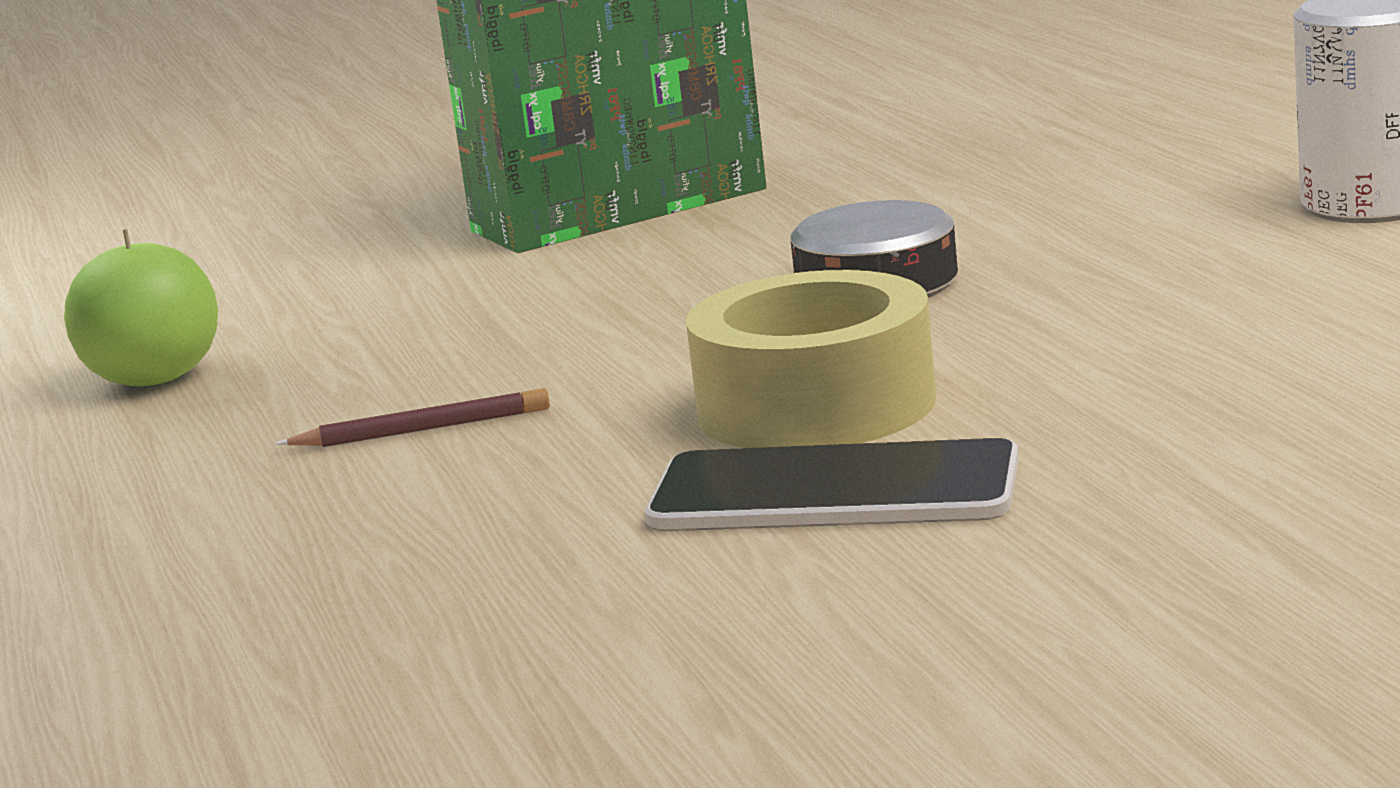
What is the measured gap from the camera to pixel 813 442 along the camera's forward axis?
44.08 inches

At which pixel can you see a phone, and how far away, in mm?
[836, 485], 1058 mm

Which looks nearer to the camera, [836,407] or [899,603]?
[899,603]

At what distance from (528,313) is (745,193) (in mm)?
223

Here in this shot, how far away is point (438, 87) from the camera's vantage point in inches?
75.29

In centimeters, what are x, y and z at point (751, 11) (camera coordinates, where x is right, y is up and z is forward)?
(4.1, 30.7, 204.8)

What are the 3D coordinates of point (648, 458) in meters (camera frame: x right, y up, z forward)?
(-0.023, -0.029, 1.135)

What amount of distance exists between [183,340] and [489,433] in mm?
195

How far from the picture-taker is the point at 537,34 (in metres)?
1.438

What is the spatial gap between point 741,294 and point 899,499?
0.608 ft

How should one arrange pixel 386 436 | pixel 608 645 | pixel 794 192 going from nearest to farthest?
1. pixel 608 645
2. pixel 386 436
3. pixel 794 192

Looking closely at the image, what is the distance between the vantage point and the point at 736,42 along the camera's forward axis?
4.925 feet

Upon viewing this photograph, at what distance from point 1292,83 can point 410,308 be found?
23.94 inches

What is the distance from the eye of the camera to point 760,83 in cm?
180.4

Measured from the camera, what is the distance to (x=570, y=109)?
146.0 centimetres

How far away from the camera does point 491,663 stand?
3.127ft

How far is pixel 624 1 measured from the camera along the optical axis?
1459 millimetres

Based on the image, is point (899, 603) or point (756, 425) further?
point (756, 425)
